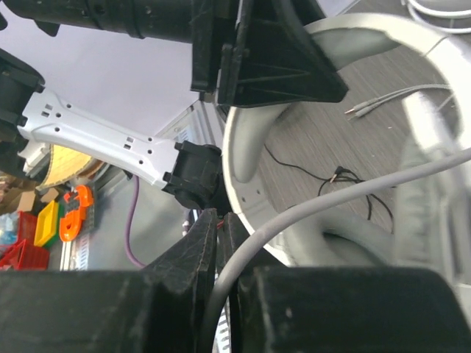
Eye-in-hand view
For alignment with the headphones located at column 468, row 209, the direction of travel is right.
